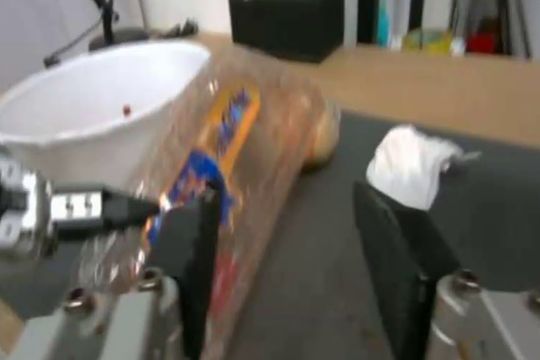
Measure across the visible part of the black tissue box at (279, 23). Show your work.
Actual span ≈ 22.0 cm
Endpoints: (231, 27), (343, 19)
Apparent span = √((343 − 231)² + (27 − 19)²) = 112 px
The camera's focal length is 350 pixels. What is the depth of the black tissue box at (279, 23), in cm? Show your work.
Depth = focal length × actual span ÷ apparent span = 350 × 22.0 ÷ 112 = 68.8 cm
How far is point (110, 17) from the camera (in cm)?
83.9
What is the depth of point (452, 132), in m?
0.417
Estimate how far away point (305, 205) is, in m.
0.349
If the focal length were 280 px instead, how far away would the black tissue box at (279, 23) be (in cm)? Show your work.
Depth = focal length × actual span ÷ apparent span = 280 × 22.0 ÷ 112 = 55.0 cm
